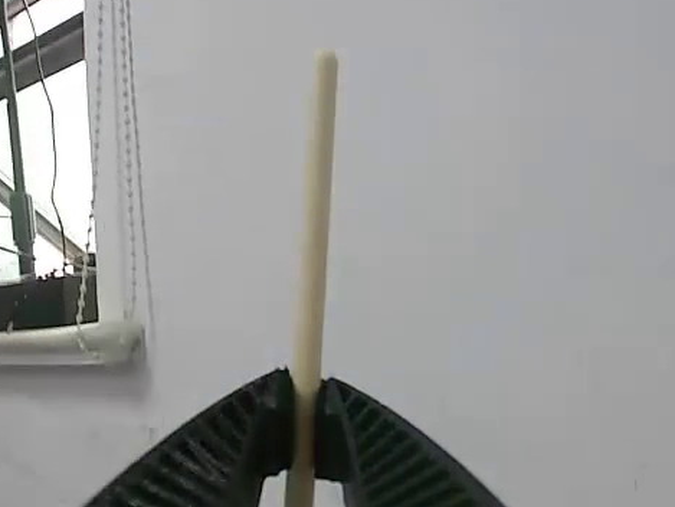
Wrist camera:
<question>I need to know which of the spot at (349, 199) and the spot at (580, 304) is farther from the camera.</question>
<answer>spot at (349, 199)</answer>
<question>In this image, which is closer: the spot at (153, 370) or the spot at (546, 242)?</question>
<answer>spot at (546, 242)</answer>
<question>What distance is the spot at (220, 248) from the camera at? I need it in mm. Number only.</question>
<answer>463</answer>
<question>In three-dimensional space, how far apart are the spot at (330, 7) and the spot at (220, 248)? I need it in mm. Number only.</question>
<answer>178</answer>
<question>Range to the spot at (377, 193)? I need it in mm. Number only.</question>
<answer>389</answer>
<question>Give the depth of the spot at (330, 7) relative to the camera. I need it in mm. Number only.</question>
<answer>405</answer>
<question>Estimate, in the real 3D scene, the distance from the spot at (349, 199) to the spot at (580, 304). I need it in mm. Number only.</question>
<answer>148</answer>
